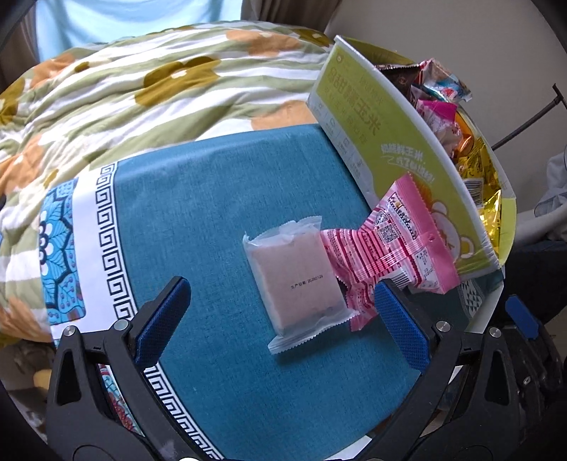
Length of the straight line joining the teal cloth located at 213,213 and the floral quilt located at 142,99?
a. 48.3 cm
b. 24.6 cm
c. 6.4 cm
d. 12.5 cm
a
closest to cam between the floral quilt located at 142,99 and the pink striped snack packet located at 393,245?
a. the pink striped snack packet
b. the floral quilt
a
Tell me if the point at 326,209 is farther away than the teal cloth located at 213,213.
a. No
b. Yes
b
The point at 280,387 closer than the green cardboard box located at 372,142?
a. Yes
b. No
a
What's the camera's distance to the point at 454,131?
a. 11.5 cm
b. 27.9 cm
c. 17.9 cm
c
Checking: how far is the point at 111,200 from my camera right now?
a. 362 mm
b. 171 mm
b
